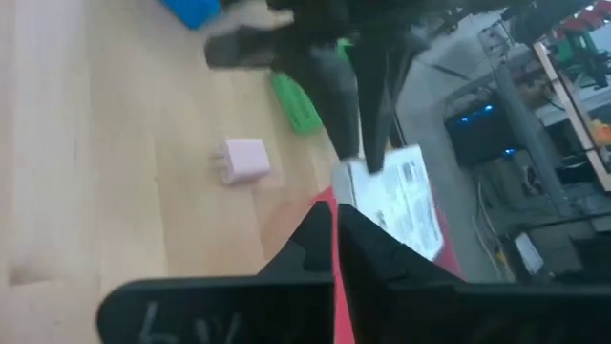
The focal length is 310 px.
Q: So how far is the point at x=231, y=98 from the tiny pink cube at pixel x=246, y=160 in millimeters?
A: 90
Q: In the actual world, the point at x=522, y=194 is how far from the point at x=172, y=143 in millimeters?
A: 3317
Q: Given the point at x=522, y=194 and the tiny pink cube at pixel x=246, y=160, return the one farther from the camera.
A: point at x=522, y=194
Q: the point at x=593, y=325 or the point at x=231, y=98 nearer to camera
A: point at x=593, y=325
